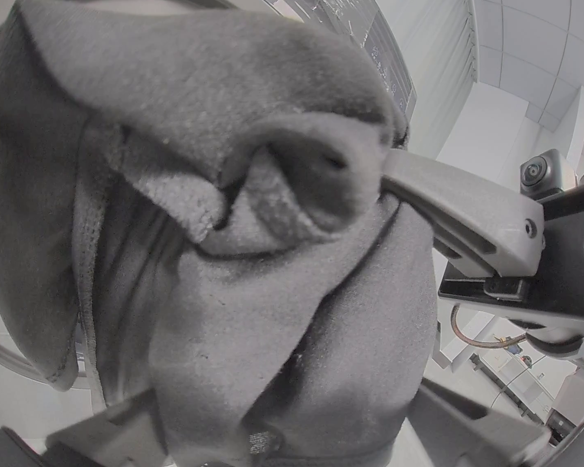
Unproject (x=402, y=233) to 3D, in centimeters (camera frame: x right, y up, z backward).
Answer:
(3.5, 0.0, -6.3)

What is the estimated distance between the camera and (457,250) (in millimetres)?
75

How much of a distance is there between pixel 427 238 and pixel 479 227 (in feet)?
0.06

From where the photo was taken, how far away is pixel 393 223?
63mm

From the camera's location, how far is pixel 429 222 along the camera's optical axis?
0.07 metres

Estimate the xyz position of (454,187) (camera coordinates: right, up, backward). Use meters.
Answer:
(0.054, 0.017, -0.060)

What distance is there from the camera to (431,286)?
6.8 cm

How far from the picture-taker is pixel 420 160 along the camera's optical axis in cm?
6.4

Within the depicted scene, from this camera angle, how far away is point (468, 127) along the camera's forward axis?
180.5cm

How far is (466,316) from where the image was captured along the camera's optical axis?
130.2 cm

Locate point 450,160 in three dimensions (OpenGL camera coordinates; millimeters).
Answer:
(1699, 833, -1924)

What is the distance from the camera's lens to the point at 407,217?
0.06 metres

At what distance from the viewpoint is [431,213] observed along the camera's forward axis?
0.07m
